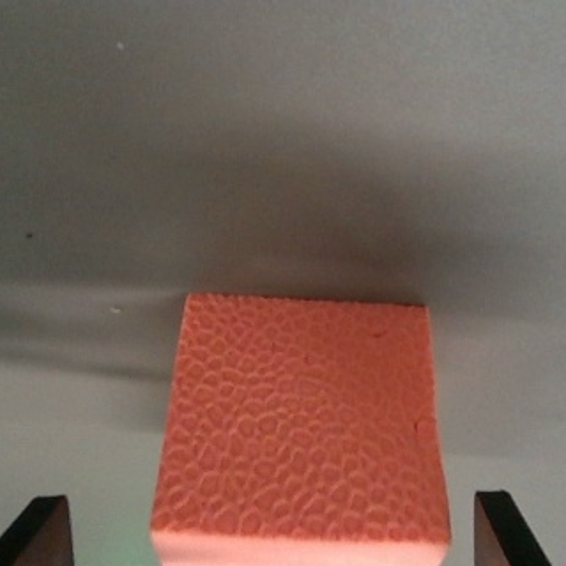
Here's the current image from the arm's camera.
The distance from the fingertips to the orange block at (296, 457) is 3 cm.
